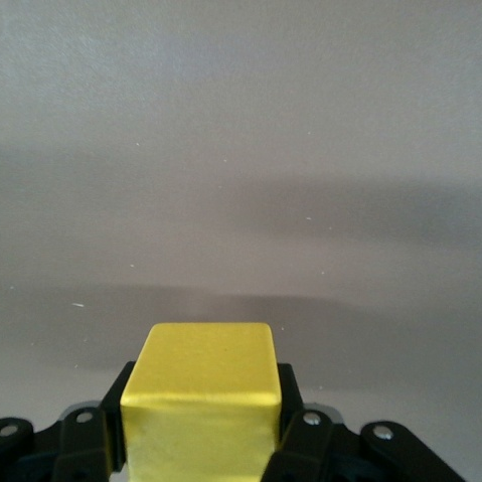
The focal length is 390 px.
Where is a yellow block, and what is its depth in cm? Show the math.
Pixel: (201, 397)
Opposite edges: (121, 403), (280, 403)
Apparent span = 280 − 121 = 159 px
True span ≈ 5.0 cm
Depth = focal length × true span / apparent span = 390 × 5.0 / 159 = 12.3 cm
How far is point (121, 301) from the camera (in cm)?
22.8
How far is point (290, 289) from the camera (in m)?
0.222
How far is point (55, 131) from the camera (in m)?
0.201
